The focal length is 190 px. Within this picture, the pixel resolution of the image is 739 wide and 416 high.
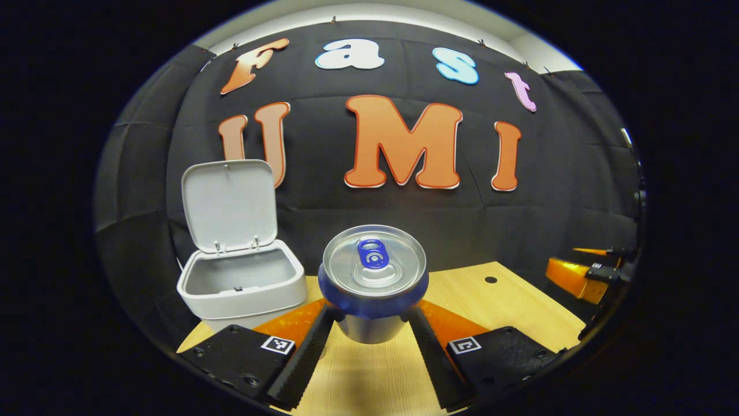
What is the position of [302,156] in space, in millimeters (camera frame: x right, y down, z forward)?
(-199, -186, 510)

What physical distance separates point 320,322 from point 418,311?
69mm

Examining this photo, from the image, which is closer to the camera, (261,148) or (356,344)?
(356,344)

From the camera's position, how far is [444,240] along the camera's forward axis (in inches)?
24.56

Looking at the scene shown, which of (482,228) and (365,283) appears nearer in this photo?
(365,283)

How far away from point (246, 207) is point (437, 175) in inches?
22.00

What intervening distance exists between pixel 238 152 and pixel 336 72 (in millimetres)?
441

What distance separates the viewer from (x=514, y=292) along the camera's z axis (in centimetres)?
44.3

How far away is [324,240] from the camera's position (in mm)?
603

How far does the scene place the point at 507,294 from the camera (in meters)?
0.447

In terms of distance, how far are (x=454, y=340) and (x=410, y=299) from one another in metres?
0.040

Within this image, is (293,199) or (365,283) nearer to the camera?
(365,283)

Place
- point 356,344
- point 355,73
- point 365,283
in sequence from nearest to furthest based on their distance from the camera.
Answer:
point 365,283, point 356,344, point 355,73

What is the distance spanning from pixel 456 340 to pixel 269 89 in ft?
2.444

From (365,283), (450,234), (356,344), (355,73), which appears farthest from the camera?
(450,234)

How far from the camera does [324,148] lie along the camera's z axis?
50.6 centimetres

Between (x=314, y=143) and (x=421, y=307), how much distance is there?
0.530 metres

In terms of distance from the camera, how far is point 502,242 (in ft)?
2.135

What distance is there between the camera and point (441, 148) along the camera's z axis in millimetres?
518

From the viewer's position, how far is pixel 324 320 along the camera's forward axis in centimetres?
10.4

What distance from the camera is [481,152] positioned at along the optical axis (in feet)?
1.699

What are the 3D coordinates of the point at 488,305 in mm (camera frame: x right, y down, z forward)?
(379, 336, 417)

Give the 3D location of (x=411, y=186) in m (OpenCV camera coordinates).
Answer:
(0.135, -0.087, 0.555)
